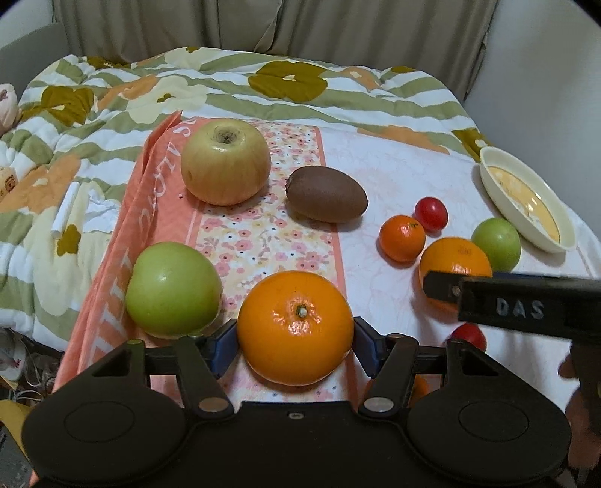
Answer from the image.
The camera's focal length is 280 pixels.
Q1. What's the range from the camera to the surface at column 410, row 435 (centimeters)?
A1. approximately 4.8 cm

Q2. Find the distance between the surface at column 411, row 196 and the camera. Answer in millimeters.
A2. approximately 267 mm

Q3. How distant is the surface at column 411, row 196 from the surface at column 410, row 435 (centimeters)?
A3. approximately 26.0 cm

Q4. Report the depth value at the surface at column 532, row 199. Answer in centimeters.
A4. approximately 31.9 cm

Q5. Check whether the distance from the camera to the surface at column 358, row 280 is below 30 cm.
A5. yep

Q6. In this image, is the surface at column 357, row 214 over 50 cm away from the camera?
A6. nope

